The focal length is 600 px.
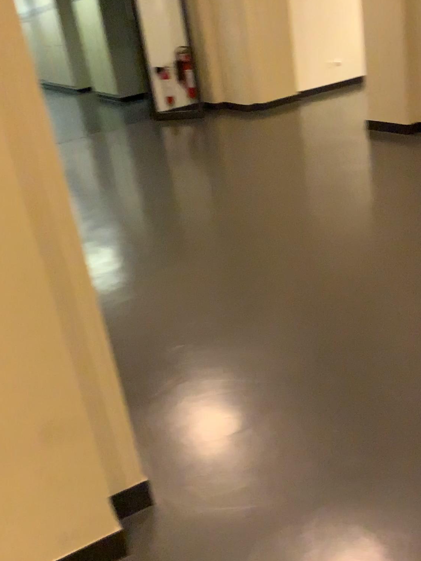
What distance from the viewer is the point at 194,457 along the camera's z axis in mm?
2063

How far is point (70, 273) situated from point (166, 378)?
3.57ft

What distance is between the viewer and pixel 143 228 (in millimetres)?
4270

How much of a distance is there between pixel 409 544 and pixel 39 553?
3.20 feet

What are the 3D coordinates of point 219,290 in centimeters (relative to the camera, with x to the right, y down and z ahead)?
(5, 5, 320)

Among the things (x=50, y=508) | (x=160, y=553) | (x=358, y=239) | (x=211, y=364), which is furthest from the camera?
(x=358, y=239)

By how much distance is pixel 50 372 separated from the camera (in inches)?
57.4

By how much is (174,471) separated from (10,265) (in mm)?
1007

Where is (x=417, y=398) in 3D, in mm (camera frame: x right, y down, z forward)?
(727, 411, 2163)

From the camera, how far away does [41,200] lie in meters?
1.43

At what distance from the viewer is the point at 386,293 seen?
2.88 m

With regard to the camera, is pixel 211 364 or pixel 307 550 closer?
pixel 307 550

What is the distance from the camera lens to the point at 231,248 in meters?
3.70

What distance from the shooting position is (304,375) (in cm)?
239

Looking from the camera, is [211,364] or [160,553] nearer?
[160,553]

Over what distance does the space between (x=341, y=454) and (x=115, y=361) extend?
3.74 ft

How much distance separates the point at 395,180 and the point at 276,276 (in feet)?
5.46

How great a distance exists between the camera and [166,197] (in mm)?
4849

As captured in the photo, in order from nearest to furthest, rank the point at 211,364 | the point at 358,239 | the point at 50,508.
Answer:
1. the point at 50,508
2. the point at 211,364
3. the point at 358,239

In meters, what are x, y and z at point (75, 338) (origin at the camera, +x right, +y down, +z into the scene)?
(-0.36, 0.16, 1.61)

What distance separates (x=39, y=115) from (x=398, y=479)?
1.44 m

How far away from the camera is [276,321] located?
2.81m
